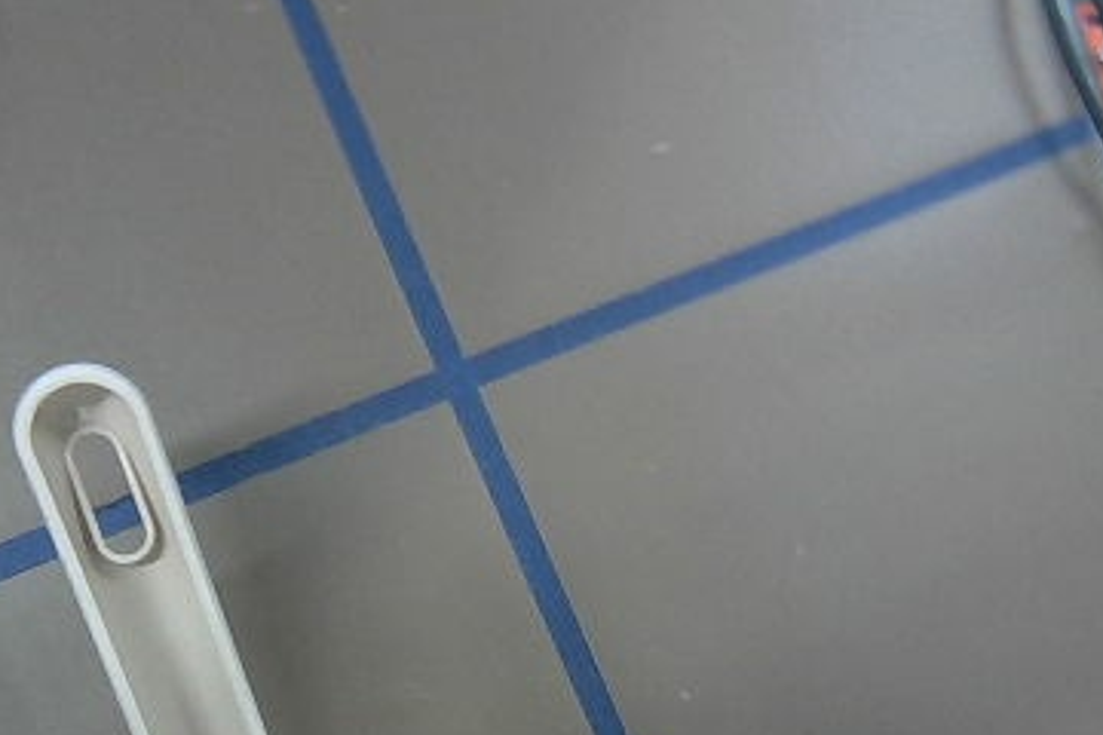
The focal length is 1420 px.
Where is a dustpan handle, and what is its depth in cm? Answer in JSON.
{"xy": [142, 580], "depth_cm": 42.5}
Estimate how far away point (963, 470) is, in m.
0.483
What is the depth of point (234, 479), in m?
0.436
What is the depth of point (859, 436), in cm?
47.7
